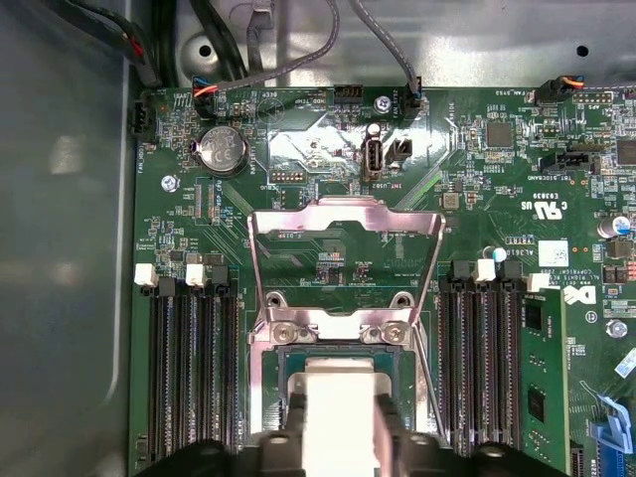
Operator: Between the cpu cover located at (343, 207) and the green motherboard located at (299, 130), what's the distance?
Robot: 7.2 centimetres.
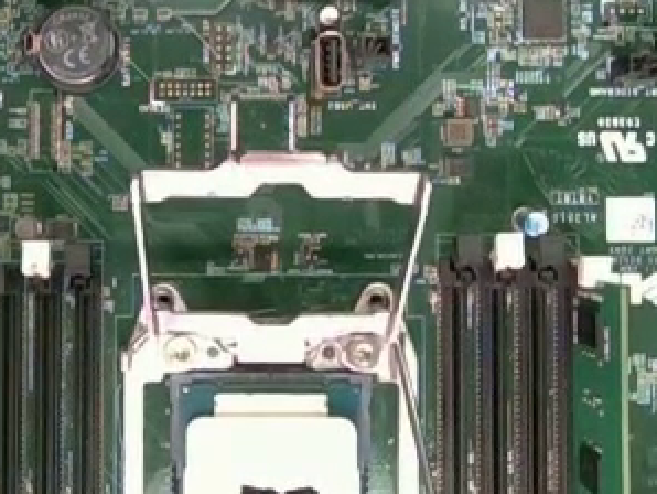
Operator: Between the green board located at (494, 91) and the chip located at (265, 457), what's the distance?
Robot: 11.1 centimetres.
